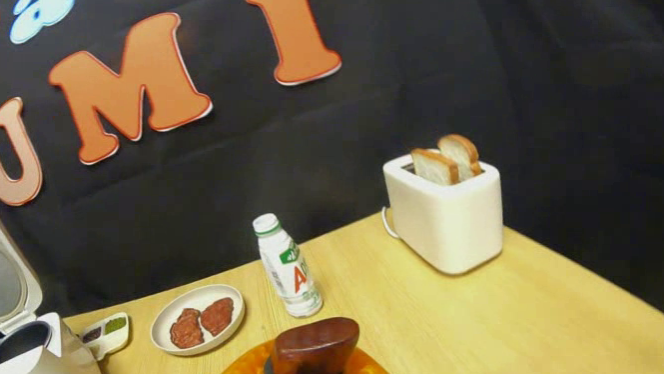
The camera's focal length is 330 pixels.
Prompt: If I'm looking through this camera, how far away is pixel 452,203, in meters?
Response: approx. 0.374 meters

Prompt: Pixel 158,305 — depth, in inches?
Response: approx. 23.1 inches

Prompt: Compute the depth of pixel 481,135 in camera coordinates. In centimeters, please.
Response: approx. 77.7 centimeters

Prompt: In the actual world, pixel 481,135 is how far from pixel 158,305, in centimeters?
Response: approx. 92.3 centimeters

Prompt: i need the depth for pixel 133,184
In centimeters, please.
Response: approx. 63.7 centimeters

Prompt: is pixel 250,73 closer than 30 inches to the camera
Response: yes

